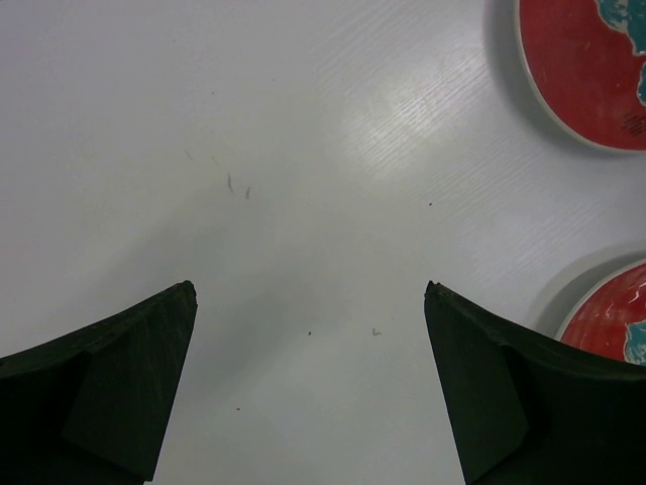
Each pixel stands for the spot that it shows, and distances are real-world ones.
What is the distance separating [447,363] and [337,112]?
0.243m

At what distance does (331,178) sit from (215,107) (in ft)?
0.356

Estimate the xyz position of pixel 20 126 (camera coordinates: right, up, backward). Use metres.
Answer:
(-0.246, 0.093, -0.315)

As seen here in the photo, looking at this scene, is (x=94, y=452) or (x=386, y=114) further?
(x=386, y=114)

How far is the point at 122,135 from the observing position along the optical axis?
1.043 feet

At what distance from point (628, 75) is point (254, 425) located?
434 millimetres

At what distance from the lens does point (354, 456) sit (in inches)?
14.85

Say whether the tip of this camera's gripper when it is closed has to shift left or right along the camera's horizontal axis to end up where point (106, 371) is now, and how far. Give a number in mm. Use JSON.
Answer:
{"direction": "left", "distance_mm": 43}

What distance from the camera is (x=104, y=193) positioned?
0.326 metres

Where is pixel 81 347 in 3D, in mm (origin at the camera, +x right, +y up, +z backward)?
(-54, -23, -86)

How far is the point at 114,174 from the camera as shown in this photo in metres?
0.323

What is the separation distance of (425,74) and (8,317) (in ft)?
1.346

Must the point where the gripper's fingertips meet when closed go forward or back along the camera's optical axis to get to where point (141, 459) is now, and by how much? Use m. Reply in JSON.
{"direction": "back", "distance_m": 0.043}

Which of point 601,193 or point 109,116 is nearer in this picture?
point 109,116

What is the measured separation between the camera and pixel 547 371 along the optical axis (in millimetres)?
68

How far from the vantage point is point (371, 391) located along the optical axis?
0.365 metres

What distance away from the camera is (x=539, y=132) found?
0.324m

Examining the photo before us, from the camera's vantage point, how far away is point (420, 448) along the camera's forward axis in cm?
37.7

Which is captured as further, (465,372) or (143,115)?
(143,115)

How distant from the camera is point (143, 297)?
1.124ft

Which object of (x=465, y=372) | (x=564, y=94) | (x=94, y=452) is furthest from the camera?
(x=564, y=94)

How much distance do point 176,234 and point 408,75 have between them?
9.10 inches

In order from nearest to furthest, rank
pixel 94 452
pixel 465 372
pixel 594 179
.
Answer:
pixel 94 452
pixel 465 372
pixel 594 179

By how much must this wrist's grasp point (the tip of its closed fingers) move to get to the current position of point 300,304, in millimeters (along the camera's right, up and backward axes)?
(-16, -36, -198)

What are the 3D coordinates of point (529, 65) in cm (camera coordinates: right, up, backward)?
(15.5, 13.6, -30.0)

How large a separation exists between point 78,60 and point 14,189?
4.67 inches

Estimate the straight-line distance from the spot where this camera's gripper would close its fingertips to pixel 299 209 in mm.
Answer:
189
